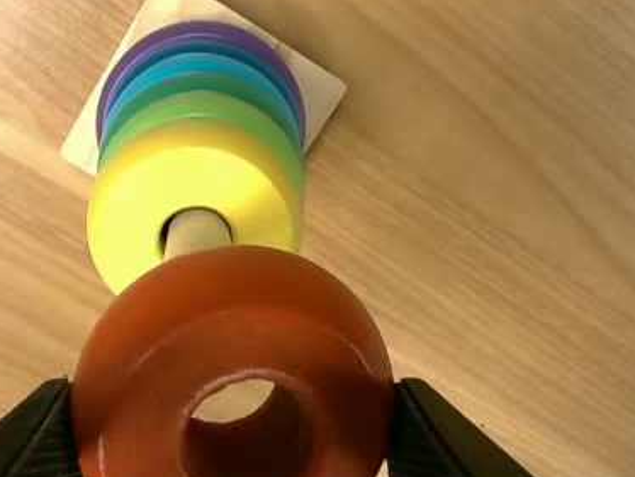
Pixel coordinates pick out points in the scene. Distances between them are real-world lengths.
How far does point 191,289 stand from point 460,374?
28.0 centimetres

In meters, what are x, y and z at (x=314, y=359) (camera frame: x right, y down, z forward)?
(-0.001, 0.015, 0.088)

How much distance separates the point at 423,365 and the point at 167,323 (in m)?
0.271

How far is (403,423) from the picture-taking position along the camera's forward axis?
0.092 m

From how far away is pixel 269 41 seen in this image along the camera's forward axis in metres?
0.245

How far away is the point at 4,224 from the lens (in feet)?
0.900

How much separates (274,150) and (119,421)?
0.085m

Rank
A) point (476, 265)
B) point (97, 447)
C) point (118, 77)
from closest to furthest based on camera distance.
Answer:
point (97, 447) → point (118, 77) → point (476, 265)

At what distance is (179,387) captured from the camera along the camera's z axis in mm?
83

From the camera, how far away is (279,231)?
5.87 inches

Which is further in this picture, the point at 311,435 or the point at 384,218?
the point at 384,218

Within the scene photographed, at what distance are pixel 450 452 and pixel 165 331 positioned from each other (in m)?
0.035

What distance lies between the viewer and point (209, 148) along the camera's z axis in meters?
0.137

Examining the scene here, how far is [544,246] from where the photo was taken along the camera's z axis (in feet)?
1.063

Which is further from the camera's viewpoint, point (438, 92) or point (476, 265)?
point (476, 265)

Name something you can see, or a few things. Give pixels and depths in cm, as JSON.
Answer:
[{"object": "peg", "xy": [196, 230], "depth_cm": 13.4}]

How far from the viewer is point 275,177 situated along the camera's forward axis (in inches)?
5.71

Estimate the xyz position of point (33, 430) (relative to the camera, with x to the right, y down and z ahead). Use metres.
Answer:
(-0.033, 0.023, 0.076)
